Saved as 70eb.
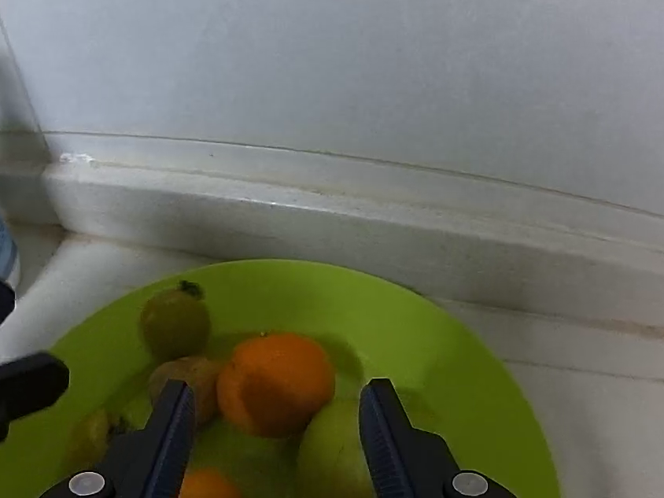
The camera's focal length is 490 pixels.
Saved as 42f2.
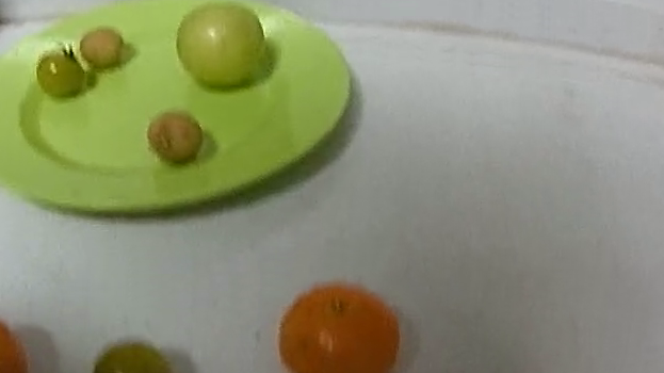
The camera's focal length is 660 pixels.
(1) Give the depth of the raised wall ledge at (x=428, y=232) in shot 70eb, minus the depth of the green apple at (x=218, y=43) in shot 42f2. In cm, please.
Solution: -14.5 cm
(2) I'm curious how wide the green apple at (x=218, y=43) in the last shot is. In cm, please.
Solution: 5.0 cm
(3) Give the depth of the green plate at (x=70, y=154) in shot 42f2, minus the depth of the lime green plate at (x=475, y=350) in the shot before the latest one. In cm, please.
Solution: 15.6 cm
